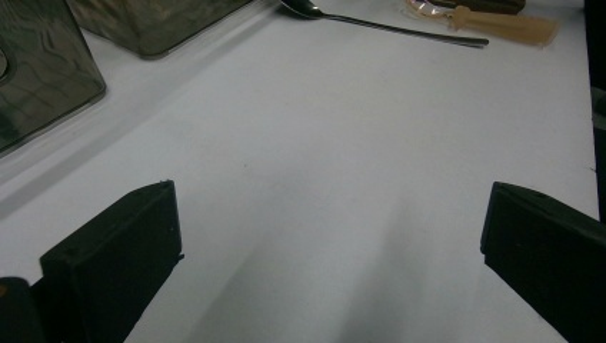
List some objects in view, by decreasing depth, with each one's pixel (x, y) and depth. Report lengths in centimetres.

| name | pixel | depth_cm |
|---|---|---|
| wrapped wooden-handled utensil | [522, 29] | 25.0 |
| dark brown object | [149, 29] | 18.5 |
| dark brown object | [47, 70] | 14.4 |
| dark brown object | [549, 252] | 6.9 |

